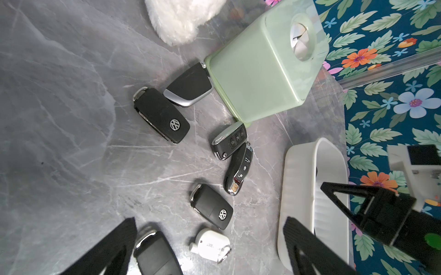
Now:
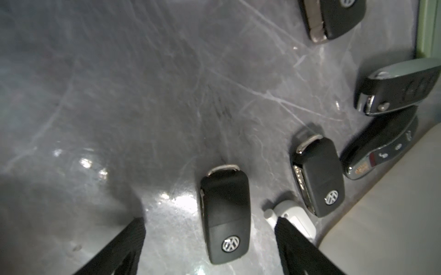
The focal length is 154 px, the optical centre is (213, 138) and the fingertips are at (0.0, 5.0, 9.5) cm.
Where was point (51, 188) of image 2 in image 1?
out of view
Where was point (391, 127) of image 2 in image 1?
[237, 159]
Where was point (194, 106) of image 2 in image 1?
[113, 210]
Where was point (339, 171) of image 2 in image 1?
[220, 197]
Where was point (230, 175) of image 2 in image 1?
[150, 239]
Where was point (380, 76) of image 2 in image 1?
[215, 142]
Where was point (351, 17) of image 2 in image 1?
[182, 131]
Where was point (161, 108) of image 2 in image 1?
[90, 223]
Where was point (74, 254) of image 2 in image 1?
out of view
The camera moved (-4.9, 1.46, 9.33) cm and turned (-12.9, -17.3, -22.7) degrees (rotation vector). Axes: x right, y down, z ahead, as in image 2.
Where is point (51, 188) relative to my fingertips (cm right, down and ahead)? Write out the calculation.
Same point in image 1: out of view, so can't triangulate
Depth ≈ 8.2 cm
Right of the camera ≈ -8.6 cm
Down from the camera ≈ 2.5 cm
From the fingertips = (right, down, depth) − fingertips = (-8.6, 2.5, 8.2) − (0.0, 5.0, 9.5) = (-8.6, -2.5, -1.3) cm
Is that point where the fingertips would close? no
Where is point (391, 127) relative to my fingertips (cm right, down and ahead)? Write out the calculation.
Same point in image 1: (237, 159)
Lens distortion: small
Corrected for the turn = (237, 159) rotated by (12.9, 17.3, 22.7) degrees = (283, 143)
Shift in x = 283 − 391 = -108 px
Pixels from centre = 283 − 213 = 70 px
Depth = (focal length × move right − pixels from centre × move ahead) / shift = (154 × (-4.9) − 70 × 9.33) / (-108) = (-754.6 − 653.1) / (-108) = -1407.7 / (-108) = 13.0 cm
Right of the camera = (x − centre x) × depth / focal length = (391 − 213) × 13.0 / 154 = 15.0 cm
Down from the camera = (y − centre y) × depth / focal length = (127 − 138) × 13.0 / 154 = -0.9 cm
From the fingertips = (right, down, depth) − fingertips = (15.0, -0.9, 13.0) − (0.0, 5.0, 9.5) = (15.0, -5.9, 3.5) cm
Is that point where the fingertips would close? no
